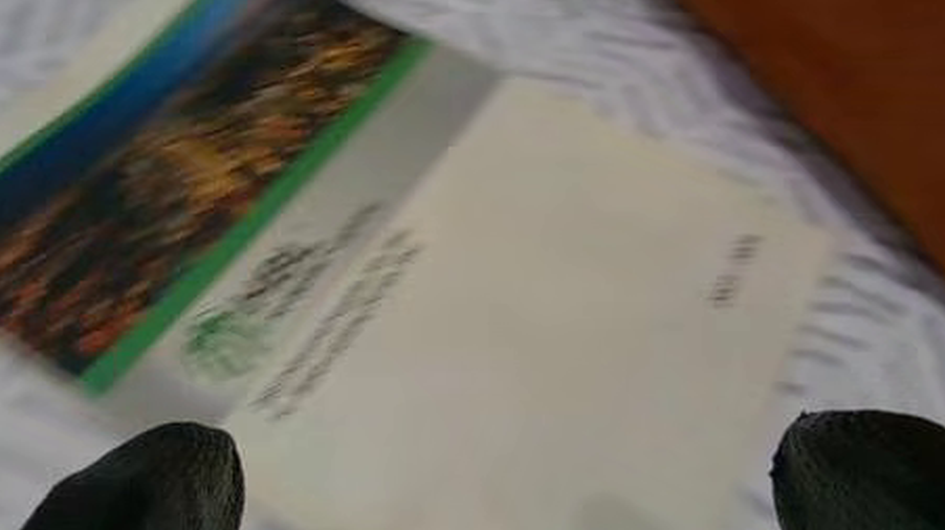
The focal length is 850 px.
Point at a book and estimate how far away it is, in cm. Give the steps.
Pixel: (482, 327)
Endpoints: (57, 76), (732, 489)
Span in the image = √((732 - 57)² + (489 - 76)²) = 791 px
True span ≈ 24.8 cm
Depth = focal length × true span / span in the image = 850 × 24.8 / 791 = 26.6 cm
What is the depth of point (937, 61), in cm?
25.0
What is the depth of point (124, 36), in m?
0.288
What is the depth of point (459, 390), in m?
0.238
